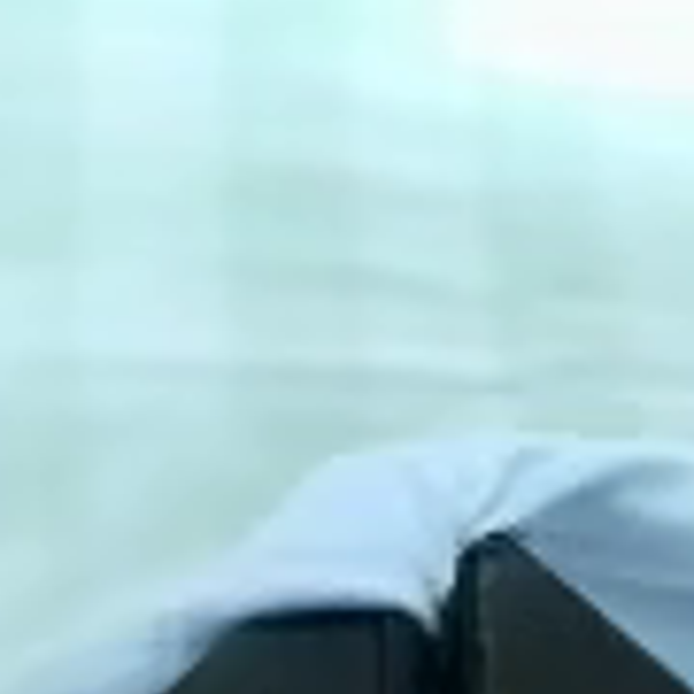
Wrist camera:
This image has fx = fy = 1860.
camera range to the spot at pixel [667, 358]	0.53 m.
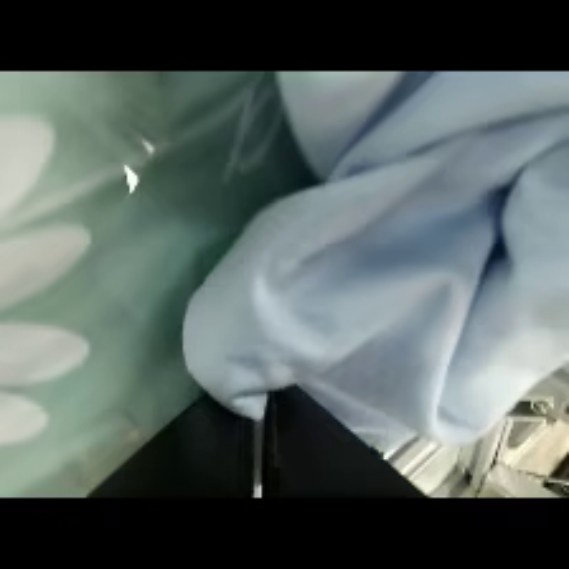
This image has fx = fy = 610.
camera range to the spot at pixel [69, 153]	0.11 m.
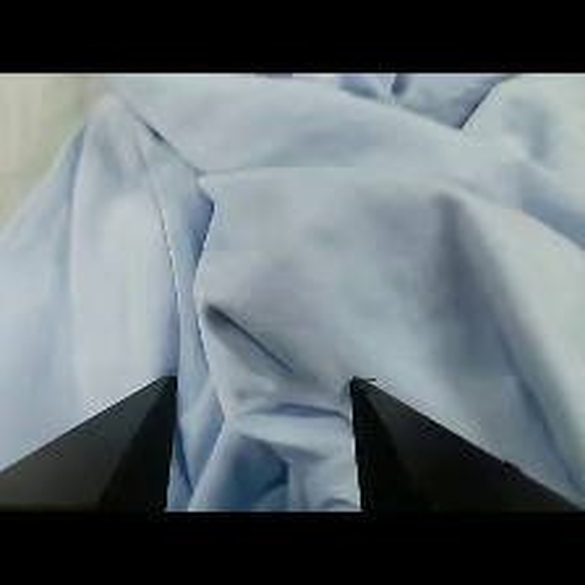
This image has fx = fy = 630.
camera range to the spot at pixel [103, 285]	0.24 m.
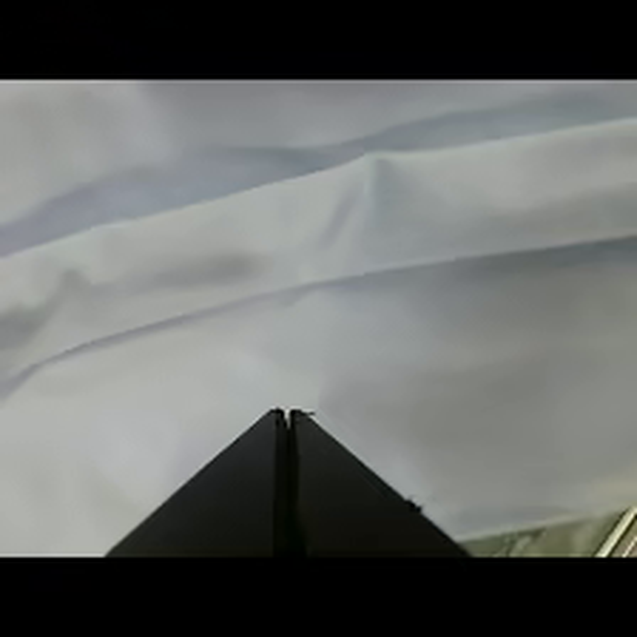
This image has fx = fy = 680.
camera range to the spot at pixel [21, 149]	0.19 m.
